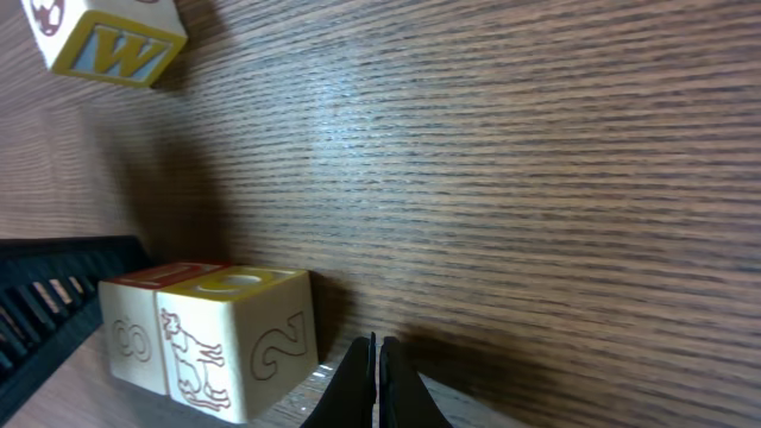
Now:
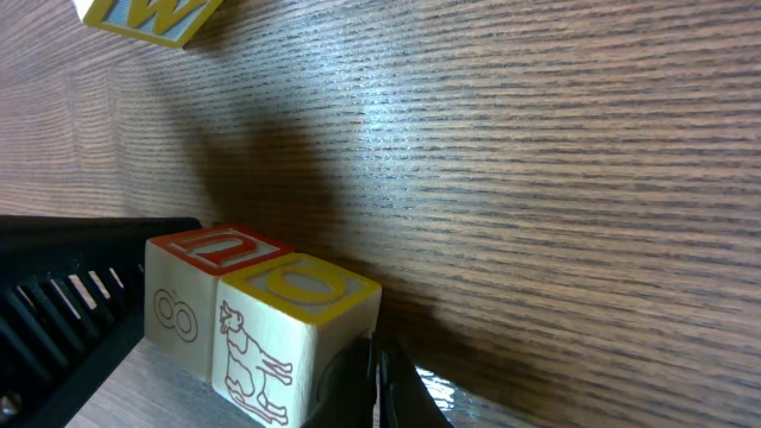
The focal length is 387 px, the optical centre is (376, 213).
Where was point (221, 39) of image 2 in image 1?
[184, 80]
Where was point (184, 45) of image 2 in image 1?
[152, 85]
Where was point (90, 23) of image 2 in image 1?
[58, 71]
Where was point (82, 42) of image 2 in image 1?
[58, 79]
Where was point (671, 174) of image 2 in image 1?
[570, 205]
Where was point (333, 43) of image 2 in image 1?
[282, 85]
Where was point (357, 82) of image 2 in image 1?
[304, 121]
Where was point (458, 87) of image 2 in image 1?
[390, 126]
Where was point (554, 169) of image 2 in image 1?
[475, 200]
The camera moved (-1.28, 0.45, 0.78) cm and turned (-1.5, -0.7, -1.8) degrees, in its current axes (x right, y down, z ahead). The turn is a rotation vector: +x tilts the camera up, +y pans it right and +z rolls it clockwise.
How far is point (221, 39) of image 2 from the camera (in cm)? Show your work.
Match in image 1: (184, 80)
Lens distortion: small
With the camera's turn undone = (184, 80) rotated by (1.5, 0.7, 1.8) degrees = (192, 63)
Parallax in x = 192 − 221 = -29 px
Pixels from centre = 192 − 376 = -184 px
Depth = (focal length × move right − pixels from centre × move ahead) ÷ parallax = (387 × (-1.28) − (-184) × 0.78) ÷ (-29) = (-495.36 − (-143.52)) ÷ (-29) = -351.84 ÷ (-29) = 12.1 cm
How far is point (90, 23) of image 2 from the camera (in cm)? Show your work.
Match in image 1: (58, 71)
Lens distortion: small
With the camera's turn undone = (58, 71) rotated by (1.5, 0.7, 1.8) degrees = (67, 51)
Parallax in y = 51 − 23 = 28 px
Pixels from centre = 51 − 213 = -162 px
Depth = (focal length × move down − pixels from centre × move ahead) ÷ parallax = (387 × 0.45 − (-162) × 0.78) ÷ 28 = (174.15 − (-126.36)) ÷ 28 = 300.51 ÷ 28 = 10.7 cm
